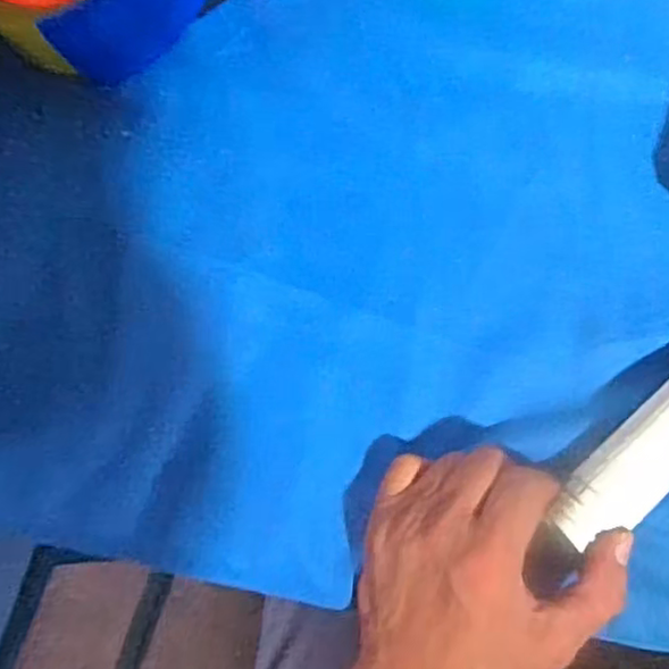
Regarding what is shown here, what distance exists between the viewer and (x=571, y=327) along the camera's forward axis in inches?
14.31

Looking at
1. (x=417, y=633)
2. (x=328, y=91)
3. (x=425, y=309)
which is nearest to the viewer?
(x=417, y=633)

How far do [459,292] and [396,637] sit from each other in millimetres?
169

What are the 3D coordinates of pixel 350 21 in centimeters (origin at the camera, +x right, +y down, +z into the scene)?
(1.0, -19.4, 43.6)

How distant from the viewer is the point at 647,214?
0.37 meters

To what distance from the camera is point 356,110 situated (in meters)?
0.42

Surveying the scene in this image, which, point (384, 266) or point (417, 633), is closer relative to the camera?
point (417, 633)

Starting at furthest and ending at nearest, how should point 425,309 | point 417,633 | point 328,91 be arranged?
1. point 328,91
2. point 425,309
3. point 417,633

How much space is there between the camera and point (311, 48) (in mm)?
437

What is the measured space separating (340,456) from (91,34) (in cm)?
26.9

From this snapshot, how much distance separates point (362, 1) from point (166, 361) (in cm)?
24.5

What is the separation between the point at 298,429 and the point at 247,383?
0.04 m

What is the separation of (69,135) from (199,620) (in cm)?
72.2

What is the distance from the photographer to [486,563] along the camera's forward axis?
0.30 m

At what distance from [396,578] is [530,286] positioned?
16.0 cm

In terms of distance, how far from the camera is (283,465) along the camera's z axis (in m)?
0.39

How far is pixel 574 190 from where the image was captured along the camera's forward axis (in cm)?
38.1

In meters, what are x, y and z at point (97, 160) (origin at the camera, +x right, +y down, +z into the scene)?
(-0.132, -0.101, 0.437)

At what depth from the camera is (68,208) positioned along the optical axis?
0.43 m

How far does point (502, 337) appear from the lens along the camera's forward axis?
1.234ft

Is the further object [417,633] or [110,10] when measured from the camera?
[110,10]

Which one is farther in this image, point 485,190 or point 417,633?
point 485,190

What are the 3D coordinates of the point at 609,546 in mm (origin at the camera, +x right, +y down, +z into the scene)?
(119, 91, 306)
